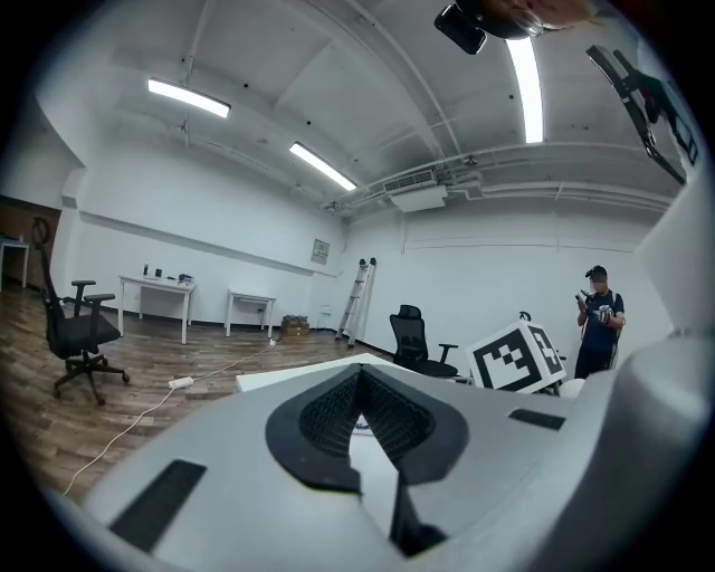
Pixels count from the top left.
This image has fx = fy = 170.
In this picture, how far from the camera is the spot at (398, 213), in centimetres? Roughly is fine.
339 centimetres
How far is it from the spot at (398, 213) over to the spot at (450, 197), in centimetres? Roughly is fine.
121 centimetres
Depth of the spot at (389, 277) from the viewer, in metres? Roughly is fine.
3.28 metres
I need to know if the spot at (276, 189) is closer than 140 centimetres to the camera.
nope
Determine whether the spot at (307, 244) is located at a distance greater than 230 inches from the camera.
nope
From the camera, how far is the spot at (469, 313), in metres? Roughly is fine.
2.22 metres
